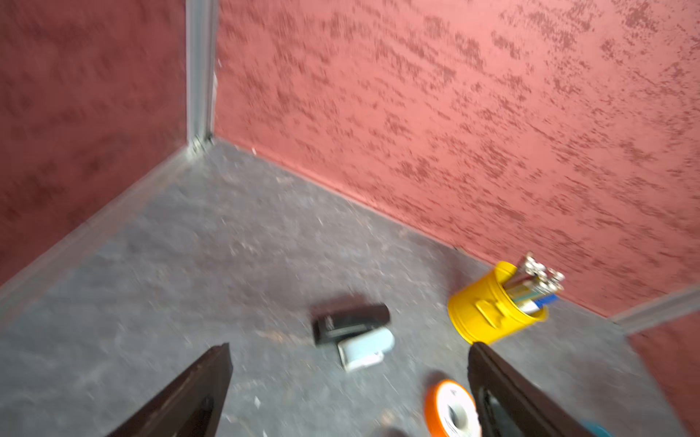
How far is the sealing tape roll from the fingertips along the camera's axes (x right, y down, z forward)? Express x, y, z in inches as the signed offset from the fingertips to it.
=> 5.5, 7.5, 9.2
